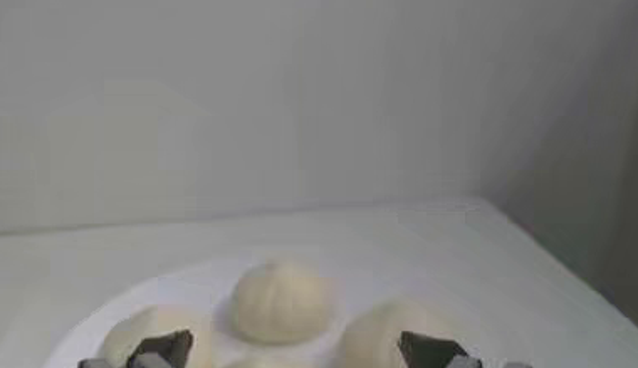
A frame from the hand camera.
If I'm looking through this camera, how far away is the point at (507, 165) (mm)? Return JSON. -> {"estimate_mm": 710}
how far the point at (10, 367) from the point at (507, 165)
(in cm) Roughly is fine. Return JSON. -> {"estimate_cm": 59}
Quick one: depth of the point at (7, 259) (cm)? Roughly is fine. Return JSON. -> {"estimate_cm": 58}
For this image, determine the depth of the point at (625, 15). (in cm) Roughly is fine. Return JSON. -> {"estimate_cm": 67}
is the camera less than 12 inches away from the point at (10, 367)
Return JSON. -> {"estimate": false}
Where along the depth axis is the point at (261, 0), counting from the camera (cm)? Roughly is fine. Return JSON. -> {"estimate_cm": 59}
